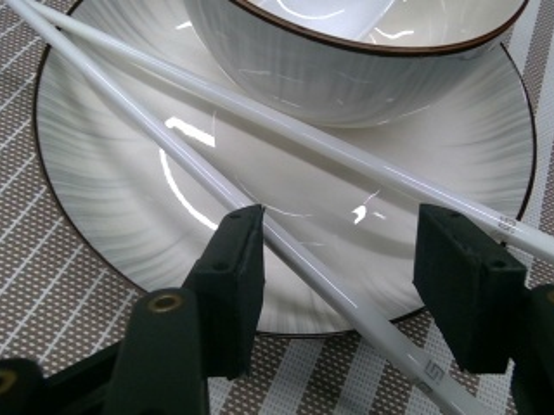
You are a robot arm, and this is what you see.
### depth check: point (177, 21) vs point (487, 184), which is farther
point (177, 21)

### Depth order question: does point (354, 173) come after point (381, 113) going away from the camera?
yes

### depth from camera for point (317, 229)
approximately 143 mm

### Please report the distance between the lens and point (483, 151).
approximately 149 mm

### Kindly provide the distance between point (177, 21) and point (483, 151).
approximately 144 mm

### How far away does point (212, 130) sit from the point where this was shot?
approximately 158 mm

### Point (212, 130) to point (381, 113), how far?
approximately 73 mm

